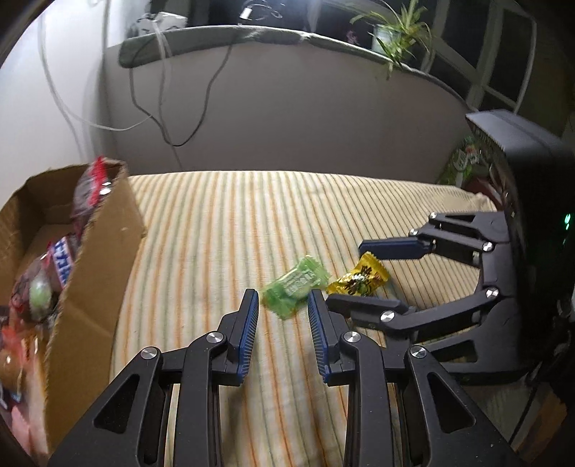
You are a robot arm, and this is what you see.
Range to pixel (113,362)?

Roughly 0.09 meters.

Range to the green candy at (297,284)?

Roughly 0.15 meters.

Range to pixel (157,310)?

Roughly 0.12 meters.

